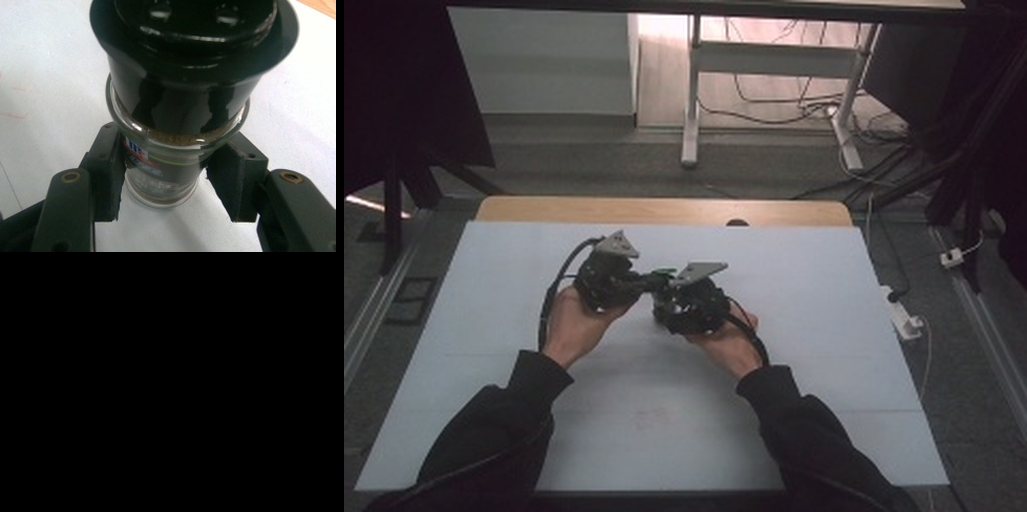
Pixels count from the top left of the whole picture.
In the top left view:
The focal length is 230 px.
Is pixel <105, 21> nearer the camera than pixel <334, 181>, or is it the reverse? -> pixel <105, 21>
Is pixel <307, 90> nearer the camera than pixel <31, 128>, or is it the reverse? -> pixel <31, 128>
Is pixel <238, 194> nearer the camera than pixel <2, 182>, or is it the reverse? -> pixel <238, 194>
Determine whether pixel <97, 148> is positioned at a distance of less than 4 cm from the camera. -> no
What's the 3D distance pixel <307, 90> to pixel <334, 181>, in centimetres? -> ~6.8 cm
